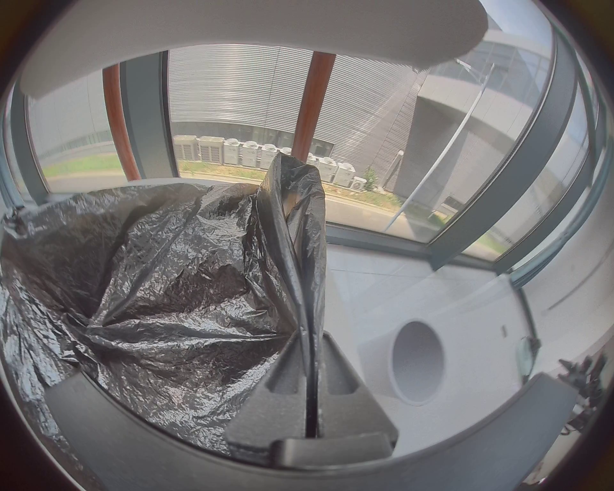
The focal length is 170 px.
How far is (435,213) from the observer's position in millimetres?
690

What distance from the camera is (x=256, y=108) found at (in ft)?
1.241

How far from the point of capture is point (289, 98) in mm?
365

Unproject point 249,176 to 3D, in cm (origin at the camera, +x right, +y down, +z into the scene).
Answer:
(-20.2, -24.6, 54.7)

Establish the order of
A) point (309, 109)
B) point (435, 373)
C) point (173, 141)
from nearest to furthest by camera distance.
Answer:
point (309, 109) → point (435, 373) → point (173, 141)

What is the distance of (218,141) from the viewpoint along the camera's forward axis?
0.441 m

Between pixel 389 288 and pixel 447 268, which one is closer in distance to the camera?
pixel 389 288

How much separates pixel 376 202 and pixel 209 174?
659 millimetres

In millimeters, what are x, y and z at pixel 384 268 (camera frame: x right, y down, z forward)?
(388, 108, 774)

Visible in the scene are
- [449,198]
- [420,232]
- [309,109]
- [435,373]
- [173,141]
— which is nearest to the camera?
[309,109]

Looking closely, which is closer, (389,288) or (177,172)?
(177,172)

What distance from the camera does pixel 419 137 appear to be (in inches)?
17.02

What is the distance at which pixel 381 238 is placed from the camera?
0.802 m

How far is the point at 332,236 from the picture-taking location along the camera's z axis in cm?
71.5

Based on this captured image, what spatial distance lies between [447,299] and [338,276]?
2.409 ft

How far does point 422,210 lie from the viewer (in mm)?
678

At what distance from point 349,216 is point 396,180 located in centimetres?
24.4

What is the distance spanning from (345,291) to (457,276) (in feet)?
3.265

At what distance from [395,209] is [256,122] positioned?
636mm

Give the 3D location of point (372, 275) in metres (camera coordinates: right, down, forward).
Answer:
(0.304, 0.133, 0.726)

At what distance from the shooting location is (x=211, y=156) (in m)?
0.473

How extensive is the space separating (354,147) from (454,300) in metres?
1.052

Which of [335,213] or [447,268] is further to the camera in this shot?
[447,268]
